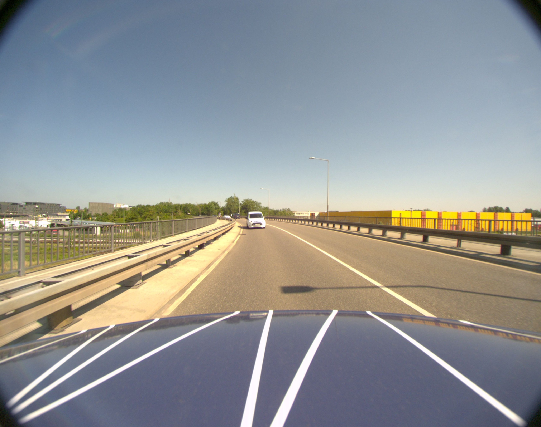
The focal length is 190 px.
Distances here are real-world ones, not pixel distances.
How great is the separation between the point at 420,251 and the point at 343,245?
10.0 ft

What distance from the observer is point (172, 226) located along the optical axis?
436 inches

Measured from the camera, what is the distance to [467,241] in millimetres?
6370

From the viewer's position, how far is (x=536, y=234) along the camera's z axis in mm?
6796

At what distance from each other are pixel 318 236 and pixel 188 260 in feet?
31.2

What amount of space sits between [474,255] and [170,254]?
969 cm

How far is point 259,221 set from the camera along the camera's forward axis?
1896 centimetres

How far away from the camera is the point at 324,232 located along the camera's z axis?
15692 mm

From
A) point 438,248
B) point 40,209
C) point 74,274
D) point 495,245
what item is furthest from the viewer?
point 40,209

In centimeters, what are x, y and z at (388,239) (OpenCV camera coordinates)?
(653, 134, 1062)

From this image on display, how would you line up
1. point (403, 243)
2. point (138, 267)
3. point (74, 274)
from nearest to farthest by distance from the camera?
point (138, 267)
point (74, 274)
point (403, 243)

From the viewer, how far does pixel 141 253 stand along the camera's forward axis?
7239 millimetres

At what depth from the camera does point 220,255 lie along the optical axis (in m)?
7.48

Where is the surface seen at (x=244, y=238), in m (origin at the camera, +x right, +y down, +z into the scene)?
(-1.79, 1.52, 12.72)

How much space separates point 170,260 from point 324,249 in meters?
6.53

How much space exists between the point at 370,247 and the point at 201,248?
25.0ft

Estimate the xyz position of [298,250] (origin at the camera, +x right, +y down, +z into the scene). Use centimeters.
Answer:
(122, 157, 847)

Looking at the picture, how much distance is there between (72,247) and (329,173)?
81.3 feet

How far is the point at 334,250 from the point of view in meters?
8.38

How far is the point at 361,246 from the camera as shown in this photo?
9.24 meters

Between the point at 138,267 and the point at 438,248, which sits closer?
the point at 138,267

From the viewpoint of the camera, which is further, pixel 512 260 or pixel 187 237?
pixel 187 237

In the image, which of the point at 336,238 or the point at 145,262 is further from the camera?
the point at 336,238
